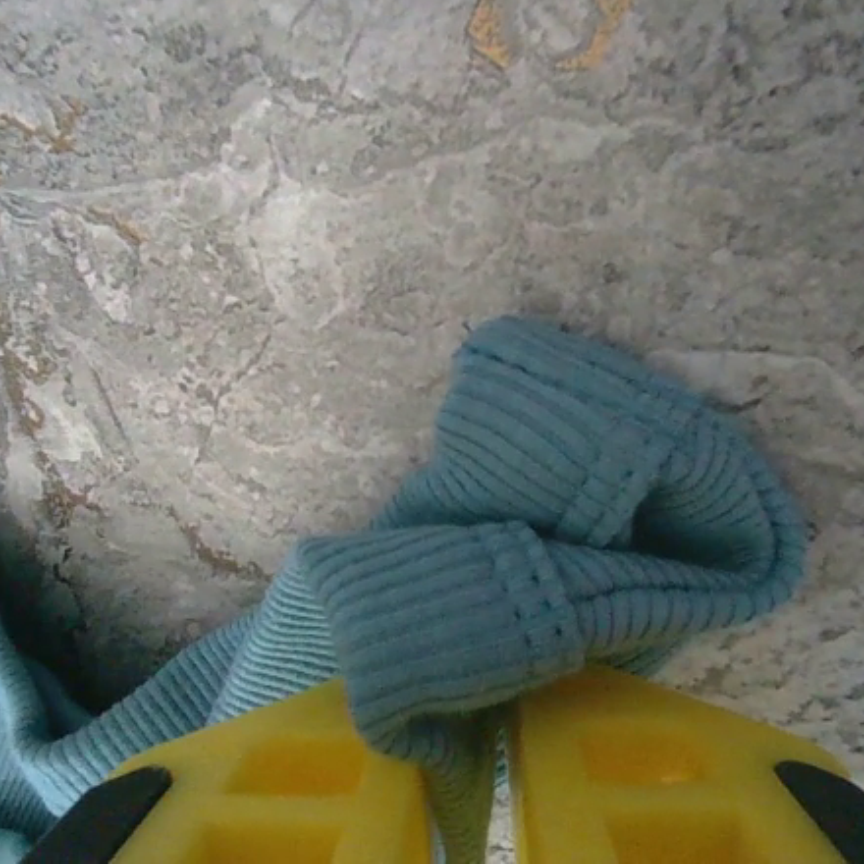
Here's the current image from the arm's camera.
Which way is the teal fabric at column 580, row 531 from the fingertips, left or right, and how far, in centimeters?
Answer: Right by 1.0 centimeters
